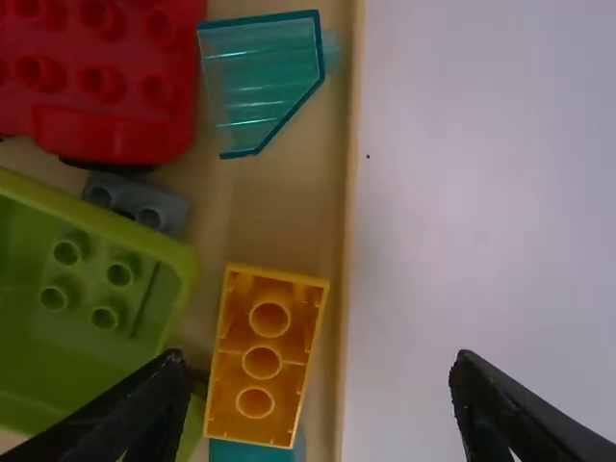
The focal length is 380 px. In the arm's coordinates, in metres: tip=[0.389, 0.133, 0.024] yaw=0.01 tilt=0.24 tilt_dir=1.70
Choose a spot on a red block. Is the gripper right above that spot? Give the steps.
Red block: pixel (107, 87)
Where the gripper would land: (320, 326)
Error right in the picture ≈ -0.053 m
Error up in the picture ≈ 0.071 m
Picture right, in the arm's axes = (cos(yaw), sin(yaw)) = (cos(0.01), sin(0.01)) = (1.000, 0.010)
Picture up, in the arm's axes = (-sin(yaw), cos(yaw)) = (-0.010, 1.000)
Move = error right × picture right + error up × picture up = -0.053 × (1.000, 0.010) + 0.071 × (-0.010, 1.000) = (-0.054, 0.070) m
Goal = tip + move = (0.389, 0.133) + (-0.054, 0.070) = (0.335, 0.203) m
Distance to move = √((-0.054)² + 0.070²) = 0.088 m
Lined up (within 0.02 m)? 0.088 ≥ 0.02, so no
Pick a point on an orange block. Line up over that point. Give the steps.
Orange block: pixel (262, 357)
Where the gripper would land: (320, 326)
Error right in the picture ≈ -0.020 m
Error up in the picture ≈ -0.013 m
Picture right, in the arm's axes = (cos(yaw), sin(yaw)) = (cos(0.01), sin(0.01)) = (1.000, 0.010)
Picture up, in the arm's axes = (-sin(yaw), cos(yaw)) = (-0.010, 1.000)
Move = error right × picture right + error up × picture up = -0.020 × (1.000, 0.010) + (-0.013) × (-0.010, 1.000) = (-0.020, -0.013) m
Goal = tip + move = (0.389, 0.133) + (-0.020, -0.013) = (0.369, 0.120) m
Distance to move = √((-0.020)² + (-0.013)²) = 0.024 m
Lined up to begin with (within 0.02 m)? 0.024 ≥ 0.02, so no
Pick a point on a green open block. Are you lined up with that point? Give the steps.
Green open block: pixel (58, 308)
Where the gripper would land: (320, 326)
Error right in the picture ≈ -0.086 m
Error up in the picture ≈ 0.005 m
Picture right, in the arm's axes = (cos(yaw), sin(yaw)) = (cos(0.01), sin(0.01)) = (1.000, 0.010)
Picture up, in the arm's axes = (-sin(yaw), cos(yaw)) = (-0.010, 1.000)
Move = error right × picture right + error up × picture up = -0.086 × (1.000, 0.010) + 0.005 × (-0.010, 1.000) = (-0.086, 0.004) m
Goal = tip + move = (0.389, 0.133) + (-0.086, 0.004) = (0.303, 0.137) m
Distance to move = √((-0.086)² + 0.004²) = 0.086 m
Lined up (within 0.02 m)? 0.086 ≥ 0.02, so no
